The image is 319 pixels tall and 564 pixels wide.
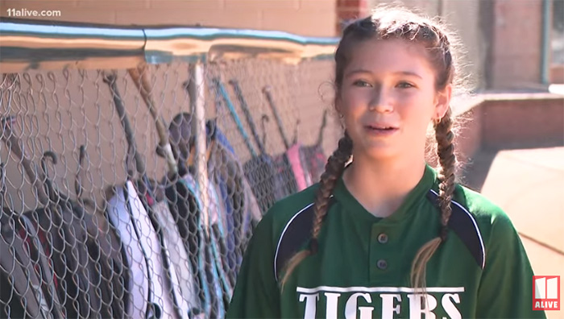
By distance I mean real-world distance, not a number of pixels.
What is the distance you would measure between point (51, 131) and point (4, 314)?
4.33 feet

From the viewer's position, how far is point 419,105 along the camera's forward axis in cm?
191

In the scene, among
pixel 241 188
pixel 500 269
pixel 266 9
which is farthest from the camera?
pixel 266 9

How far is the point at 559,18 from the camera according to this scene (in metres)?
15.0

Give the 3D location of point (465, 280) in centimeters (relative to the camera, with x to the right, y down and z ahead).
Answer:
(40, 26, 182)

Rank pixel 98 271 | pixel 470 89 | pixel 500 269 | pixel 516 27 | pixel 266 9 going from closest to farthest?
1. pixel 500 269
2. pixel 470 89
3. pixel 98 271
4. pixel 266 9
5. pixel 516 27

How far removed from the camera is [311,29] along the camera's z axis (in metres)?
6.73

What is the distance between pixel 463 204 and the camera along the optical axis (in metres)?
1.90

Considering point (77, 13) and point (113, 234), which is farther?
point (77, 13)

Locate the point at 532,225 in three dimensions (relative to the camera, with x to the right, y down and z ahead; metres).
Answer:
(1.89, 0.49, 6.26)

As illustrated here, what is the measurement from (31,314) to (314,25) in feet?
14.7

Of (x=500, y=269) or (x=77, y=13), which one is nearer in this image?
(x=500, y=269)

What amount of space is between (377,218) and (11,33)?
3.59ft

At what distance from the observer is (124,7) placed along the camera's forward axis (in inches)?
196

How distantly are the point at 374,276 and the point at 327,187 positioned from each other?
0.26 meters

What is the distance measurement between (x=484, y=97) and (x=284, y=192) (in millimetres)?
7319

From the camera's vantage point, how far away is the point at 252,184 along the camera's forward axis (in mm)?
4555

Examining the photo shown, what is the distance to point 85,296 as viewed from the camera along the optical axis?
2.98 metres

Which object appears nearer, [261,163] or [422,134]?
[422,134]

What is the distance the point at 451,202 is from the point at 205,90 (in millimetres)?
2587

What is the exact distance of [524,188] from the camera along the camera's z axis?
7.52 m

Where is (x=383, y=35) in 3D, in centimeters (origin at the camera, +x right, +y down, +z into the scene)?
(24, -29, 193)

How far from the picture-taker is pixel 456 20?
12281 mm
